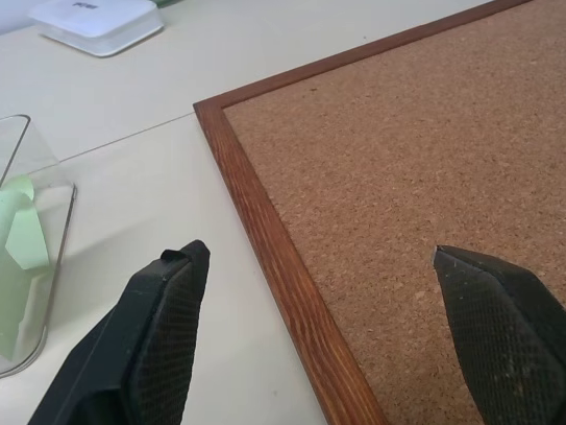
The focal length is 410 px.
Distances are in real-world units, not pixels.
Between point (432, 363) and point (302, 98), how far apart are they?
0.212m

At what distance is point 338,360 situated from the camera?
0.155m

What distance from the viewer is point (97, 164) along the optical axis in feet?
0.986

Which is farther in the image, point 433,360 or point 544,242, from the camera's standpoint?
point 544,242

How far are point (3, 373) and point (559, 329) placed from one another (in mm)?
225

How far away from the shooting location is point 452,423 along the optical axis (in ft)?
0.435

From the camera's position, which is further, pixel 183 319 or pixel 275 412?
pixel 275 412

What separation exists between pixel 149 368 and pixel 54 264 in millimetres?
194

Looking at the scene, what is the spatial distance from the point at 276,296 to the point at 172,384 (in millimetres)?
110

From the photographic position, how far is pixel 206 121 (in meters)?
0.306

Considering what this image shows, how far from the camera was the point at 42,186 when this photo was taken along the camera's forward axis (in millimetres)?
277

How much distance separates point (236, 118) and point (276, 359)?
19.0cm

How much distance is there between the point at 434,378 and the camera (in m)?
0.144

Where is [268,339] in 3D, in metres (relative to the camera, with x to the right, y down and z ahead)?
(-0.006, 0.055, 0.172)

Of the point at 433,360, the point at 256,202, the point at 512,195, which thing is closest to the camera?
the point at 433,360

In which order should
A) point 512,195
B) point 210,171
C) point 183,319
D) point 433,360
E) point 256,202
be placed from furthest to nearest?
point 210,171
point 256,202
point 512,195
point 433,360
point 183,319

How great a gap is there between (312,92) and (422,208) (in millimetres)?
146

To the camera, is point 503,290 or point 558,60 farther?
point 558,60

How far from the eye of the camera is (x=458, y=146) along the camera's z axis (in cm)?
22.6

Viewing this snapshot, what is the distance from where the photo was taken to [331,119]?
0.898 feet

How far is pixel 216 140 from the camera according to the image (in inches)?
11.24

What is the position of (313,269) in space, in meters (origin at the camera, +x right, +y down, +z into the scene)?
(0.014, 0.027, 0.188)

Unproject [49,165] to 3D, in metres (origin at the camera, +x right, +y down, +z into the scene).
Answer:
(-0.165, -0.033, 0.287)
